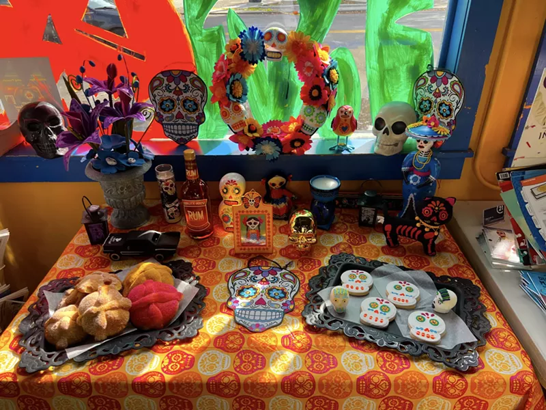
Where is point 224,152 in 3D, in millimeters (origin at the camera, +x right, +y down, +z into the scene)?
(-164, -180, 1425)

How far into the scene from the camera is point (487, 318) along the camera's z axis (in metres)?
1.00

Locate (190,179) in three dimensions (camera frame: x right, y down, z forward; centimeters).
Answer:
(-25, -8, 128)

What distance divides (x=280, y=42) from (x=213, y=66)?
270 millimetres

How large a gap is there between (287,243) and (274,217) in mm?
142

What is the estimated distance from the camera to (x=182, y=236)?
1.34 m

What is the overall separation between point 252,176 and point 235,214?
263mm

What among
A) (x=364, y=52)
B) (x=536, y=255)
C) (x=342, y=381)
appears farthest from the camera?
(x=364, y=52)

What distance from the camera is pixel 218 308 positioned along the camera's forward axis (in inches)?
41.9

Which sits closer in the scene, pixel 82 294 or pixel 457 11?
pixel 82 294

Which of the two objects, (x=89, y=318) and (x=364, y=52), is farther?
(x=364, y=52)

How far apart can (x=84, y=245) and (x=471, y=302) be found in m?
1.13

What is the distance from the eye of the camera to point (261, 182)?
1443 millimetres

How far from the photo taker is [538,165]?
3.71 ft

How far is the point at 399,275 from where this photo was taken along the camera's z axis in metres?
1.14

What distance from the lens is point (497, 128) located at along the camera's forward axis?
135 cm

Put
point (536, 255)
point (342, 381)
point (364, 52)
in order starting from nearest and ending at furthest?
point (342, 381) → point (536, 255) → point (364, 52)

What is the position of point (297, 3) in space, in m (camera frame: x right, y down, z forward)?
(0.07, -0.62, 1.29)

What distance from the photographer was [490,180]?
1431mm

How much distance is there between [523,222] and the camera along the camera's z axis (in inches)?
43.0

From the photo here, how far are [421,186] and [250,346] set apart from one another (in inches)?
26.7

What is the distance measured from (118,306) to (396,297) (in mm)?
679

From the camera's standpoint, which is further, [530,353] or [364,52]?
[364,52]
